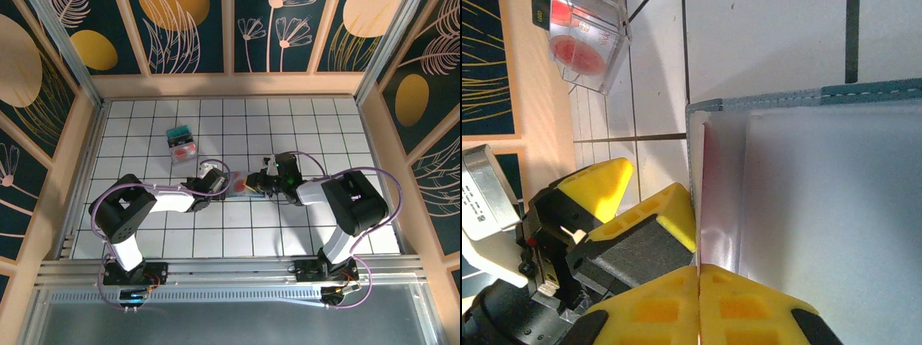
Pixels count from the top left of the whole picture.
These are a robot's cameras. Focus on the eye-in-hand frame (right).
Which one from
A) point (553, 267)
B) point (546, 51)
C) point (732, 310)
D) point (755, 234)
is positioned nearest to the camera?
point (732, 310)

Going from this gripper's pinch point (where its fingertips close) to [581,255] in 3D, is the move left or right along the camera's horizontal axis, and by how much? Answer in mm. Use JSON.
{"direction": "left", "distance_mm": 56}

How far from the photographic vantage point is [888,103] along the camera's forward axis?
75 millimetres

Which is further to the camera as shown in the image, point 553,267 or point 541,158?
point 541,158

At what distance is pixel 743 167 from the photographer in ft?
0.423

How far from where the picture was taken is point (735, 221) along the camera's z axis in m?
0.136

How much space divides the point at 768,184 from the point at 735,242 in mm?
38

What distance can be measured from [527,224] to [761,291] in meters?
0.189

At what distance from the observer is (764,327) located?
5.7 cm

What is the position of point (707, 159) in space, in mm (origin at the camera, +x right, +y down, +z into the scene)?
(7, -7, 129)

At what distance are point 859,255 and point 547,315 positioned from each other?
170mm

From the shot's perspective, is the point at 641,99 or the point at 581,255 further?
the point at 641,99

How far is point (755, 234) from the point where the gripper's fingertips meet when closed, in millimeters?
44

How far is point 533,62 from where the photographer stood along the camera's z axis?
2.068ft

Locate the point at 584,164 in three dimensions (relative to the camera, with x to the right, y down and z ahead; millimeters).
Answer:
(-195, -20, 514)

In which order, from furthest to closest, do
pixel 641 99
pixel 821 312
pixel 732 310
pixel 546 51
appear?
pixel 546 51, pixel 641 99, pixel 821 312, pixel 732 310

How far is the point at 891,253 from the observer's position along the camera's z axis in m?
0.077

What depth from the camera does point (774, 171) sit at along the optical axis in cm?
11.2

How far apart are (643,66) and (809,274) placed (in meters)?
0.191

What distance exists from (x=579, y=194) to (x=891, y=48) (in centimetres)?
22.6

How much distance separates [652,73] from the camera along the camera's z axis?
0.691 ft

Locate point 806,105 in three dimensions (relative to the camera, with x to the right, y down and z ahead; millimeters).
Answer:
(40, -24, 97)

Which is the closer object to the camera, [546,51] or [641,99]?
[641,99]

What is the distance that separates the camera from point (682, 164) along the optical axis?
0.606 feet

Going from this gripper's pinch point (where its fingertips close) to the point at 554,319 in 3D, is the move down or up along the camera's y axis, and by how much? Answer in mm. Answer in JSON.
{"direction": "down", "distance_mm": 52}

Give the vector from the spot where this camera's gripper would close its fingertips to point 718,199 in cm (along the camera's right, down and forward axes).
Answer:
(1.0, -2.3, 3.9)

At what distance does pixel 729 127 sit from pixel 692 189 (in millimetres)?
58
